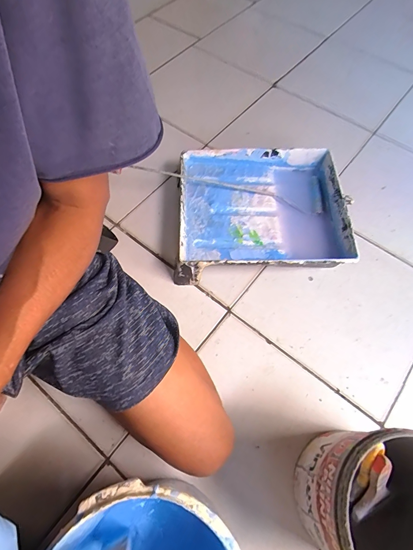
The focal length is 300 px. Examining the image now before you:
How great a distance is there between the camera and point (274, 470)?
47.0 cm

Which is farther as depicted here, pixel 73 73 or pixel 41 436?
pixel 41 436

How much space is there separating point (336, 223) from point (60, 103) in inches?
22.13

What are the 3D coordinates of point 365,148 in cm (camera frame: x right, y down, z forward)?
(41.1, -32.8, 77.8)

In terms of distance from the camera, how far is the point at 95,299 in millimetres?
370

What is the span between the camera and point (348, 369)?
1.749 feet

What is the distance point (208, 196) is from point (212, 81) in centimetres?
41.9

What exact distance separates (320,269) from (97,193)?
0.478 m

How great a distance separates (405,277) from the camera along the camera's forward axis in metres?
0.613

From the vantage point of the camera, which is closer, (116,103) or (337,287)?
(116,103)

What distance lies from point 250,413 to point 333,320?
236mm

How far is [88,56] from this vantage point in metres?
0.187

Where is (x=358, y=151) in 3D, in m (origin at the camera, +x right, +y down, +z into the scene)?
(0.405, -0.330, 0.801)

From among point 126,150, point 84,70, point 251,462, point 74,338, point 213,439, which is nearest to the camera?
point 84,70

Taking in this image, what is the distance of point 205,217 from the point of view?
632 millimetres

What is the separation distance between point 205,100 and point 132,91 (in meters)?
0.769

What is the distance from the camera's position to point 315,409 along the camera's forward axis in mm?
510

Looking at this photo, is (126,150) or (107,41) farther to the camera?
(126,150)

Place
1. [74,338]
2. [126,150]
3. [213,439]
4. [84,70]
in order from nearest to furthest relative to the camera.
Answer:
[84,70], [126,150], [74,338], [213,439]

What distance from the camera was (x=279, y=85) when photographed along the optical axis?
0.828 metres

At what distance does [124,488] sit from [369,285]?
0.540 meters

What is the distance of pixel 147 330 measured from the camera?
407 millimetres

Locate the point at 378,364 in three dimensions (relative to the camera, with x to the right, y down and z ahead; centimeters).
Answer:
(30.8, 16.0, 53.7)
